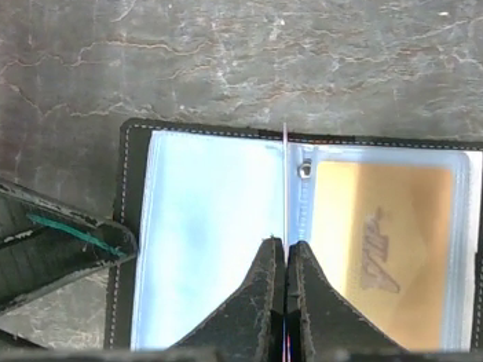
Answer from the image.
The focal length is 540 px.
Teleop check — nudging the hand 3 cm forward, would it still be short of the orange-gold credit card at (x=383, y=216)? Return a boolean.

True

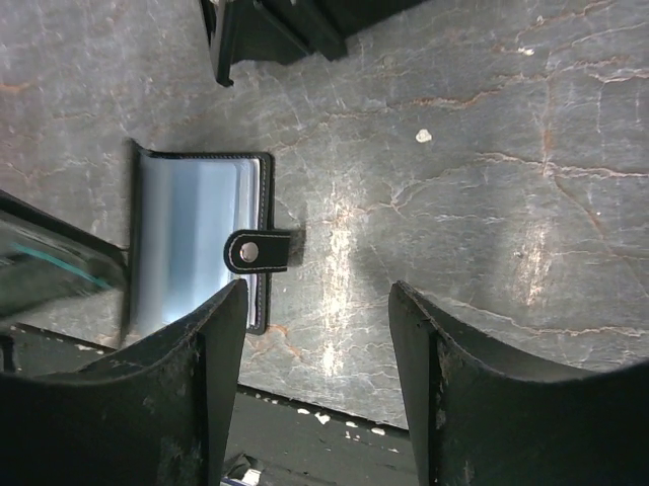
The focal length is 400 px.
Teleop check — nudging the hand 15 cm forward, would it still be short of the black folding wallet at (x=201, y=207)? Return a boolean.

False

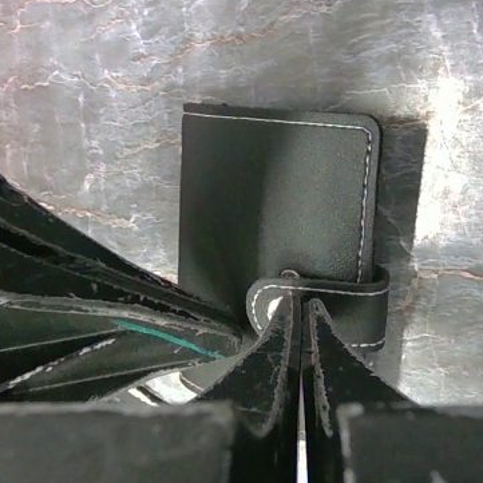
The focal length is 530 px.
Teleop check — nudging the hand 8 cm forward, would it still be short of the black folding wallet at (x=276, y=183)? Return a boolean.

False

